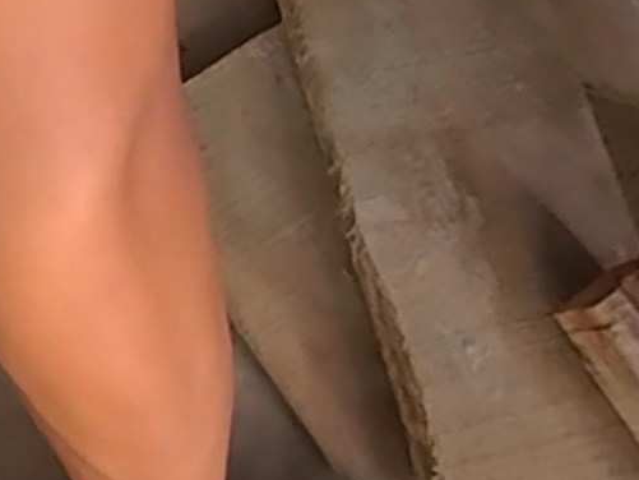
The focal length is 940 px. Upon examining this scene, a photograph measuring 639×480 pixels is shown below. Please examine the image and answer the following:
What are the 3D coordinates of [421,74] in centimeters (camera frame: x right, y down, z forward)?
(5.2, -8.8, 51.5)

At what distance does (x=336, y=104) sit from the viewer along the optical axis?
1.635 feet

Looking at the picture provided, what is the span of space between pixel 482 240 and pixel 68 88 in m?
0.341

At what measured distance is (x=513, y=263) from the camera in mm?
498

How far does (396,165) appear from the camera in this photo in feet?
1.629

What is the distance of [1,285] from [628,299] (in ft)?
1.061

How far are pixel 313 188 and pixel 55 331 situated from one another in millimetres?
302

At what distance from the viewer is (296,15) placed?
1.662ft

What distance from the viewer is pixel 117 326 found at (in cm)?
22.9

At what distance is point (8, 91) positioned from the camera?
0.592ft

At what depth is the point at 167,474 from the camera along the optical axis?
29.9cm

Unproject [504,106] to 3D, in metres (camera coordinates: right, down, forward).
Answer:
(0.095, -0.071, 0.522)

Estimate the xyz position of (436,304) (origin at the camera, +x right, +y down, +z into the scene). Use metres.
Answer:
(0.056, 0.032, 0.483)

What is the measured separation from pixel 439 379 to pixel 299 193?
0.397 feet

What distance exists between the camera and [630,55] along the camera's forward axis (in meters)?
0.559

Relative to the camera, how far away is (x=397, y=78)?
1.676 ft

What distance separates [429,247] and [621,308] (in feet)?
0.305
